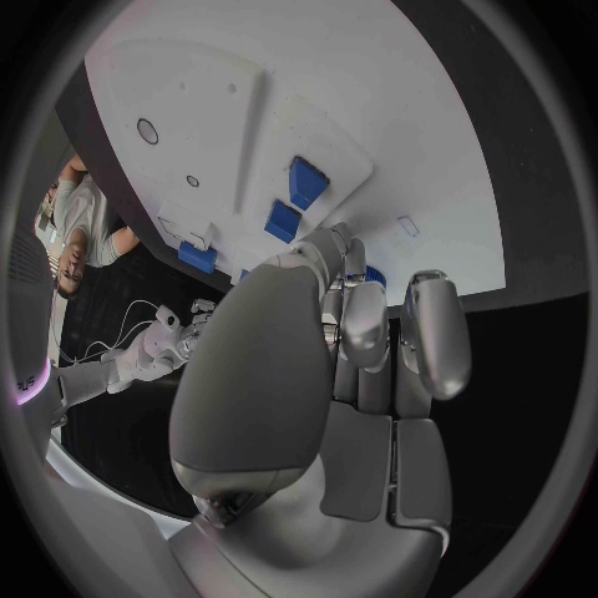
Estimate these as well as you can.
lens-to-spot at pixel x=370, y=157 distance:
74 mm
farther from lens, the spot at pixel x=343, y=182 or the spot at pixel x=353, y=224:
the spot at pixel x=353, y=224
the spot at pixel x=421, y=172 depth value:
67 mm
